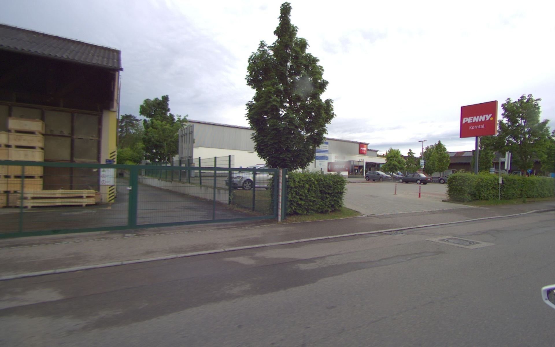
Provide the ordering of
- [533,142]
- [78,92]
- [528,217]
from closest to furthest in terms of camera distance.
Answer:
[528,217], [78,92], [533,142]

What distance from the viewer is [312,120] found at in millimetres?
12380

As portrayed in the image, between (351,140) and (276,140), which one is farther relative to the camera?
(351,140)

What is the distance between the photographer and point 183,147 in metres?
23.2

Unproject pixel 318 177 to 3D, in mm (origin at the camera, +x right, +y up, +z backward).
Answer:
(1543, -91, -11164)

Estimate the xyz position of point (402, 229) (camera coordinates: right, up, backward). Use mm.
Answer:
(3826, -1609, -8886)

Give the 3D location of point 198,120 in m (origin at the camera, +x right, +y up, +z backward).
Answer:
(-12.48, 8.17, -43.62)

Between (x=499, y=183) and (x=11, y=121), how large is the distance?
88.5ft

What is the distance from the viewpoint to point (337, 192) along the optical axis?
11.7m

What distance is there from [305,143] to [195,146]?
112 feet

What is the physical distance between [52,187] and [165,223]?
7.25 metres

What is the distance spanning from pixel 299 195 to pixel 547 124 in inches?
858

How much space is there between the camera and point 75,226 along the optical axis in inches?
265

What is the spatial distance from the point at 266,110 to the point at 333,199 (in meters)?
4.67

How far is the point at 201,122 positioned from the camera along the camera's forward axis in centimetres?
4389

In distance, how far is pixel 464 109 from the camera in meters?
18.8

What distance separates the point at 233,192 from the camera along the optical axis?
1397 cm

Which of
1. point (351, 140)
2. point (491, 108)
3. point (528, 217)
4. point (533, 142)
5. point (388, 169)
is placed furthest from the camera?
point (351, 140)

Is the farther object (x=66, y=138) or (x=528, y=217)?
(x=66, y=138)

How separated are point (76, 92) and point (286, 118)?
1015 centimetres

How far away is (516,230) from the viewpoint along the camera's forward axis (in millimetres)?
8769

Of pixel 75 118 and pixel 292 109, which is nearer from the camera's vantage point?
pixel 292 109

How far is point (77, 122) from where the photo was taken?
43.0 feet
